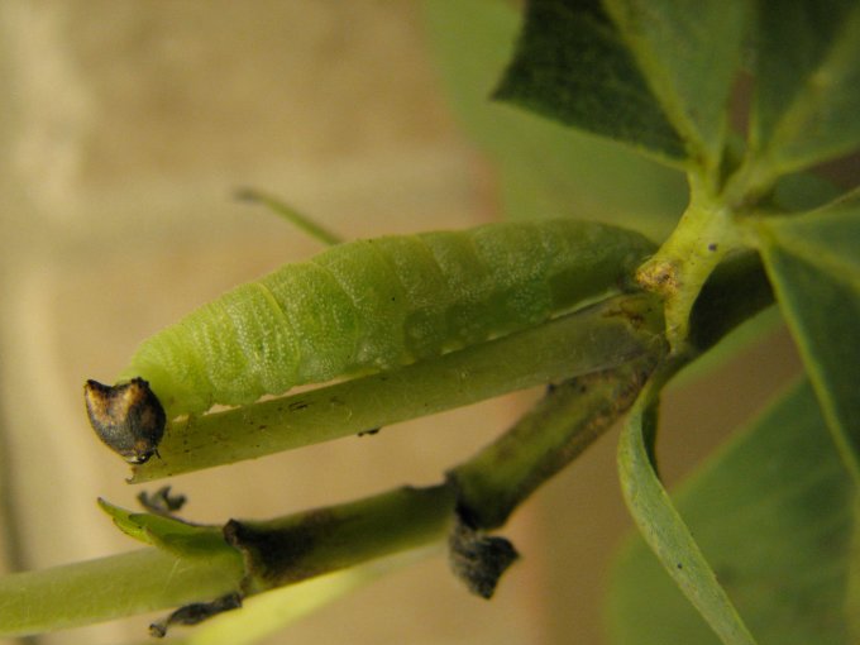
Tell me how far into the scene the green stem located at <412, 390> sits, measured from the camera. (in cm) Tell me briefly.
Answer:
From the lens, the green stem located at <412, 390> is about 5.6 centimeters away.
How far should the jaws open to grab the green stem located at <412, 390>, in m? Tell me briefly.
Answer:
The green stem located at <412, 390> is roughly 0.002 meters across.
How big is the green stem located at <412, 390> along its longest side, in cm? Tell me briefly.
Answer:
Physically, the green stem located at <412, 390> is about 2.2 centimeters in length.
